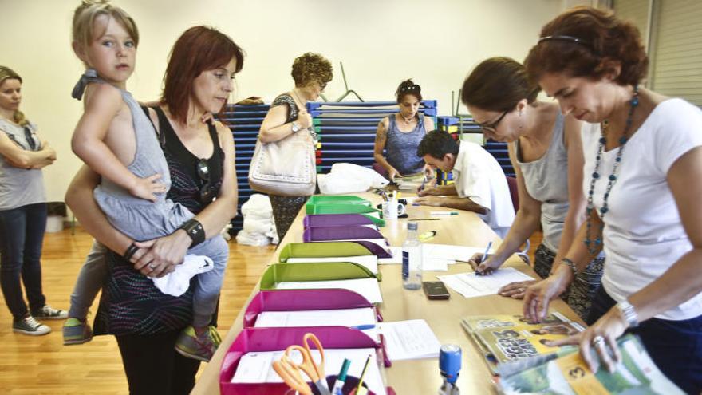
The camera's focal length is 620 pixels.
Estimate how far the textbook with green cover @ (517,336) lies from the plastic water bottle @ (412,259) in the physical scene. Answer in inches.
Looks like 17.2 in.
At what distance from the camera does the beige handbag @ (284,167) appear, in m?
Looks like 2.761 m.
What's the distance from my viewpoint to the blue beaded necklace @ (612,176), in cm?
Around 145.8 cm.
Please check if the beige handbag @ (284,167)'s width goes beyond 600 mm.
no
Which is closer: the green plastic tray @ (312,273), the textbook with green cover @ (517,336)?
I'd say the textbook with green cover.
